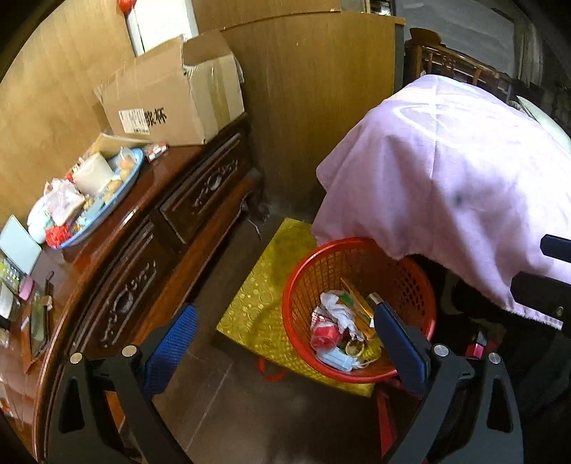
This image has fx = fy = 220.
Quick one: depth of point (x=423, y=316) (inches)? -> 9.8
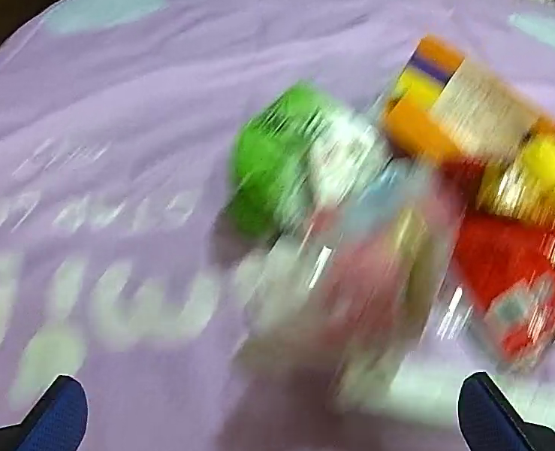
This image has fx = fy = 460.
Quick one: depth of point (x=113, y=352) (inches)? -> 7.7
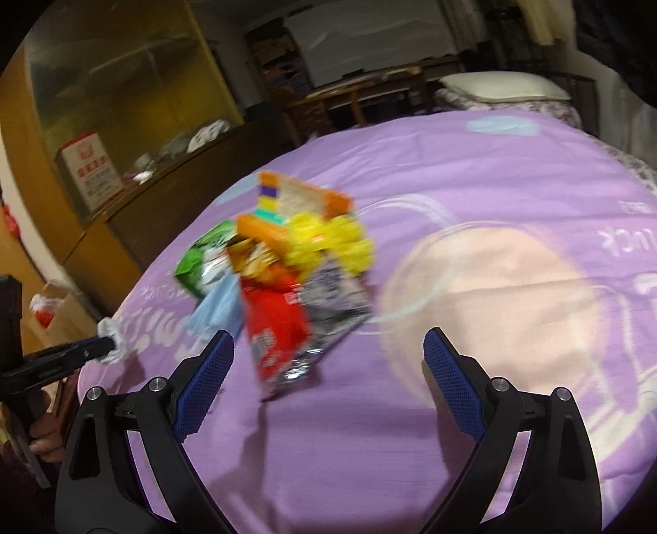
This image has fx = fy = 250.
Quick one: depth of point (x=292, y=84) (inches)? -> 108.2
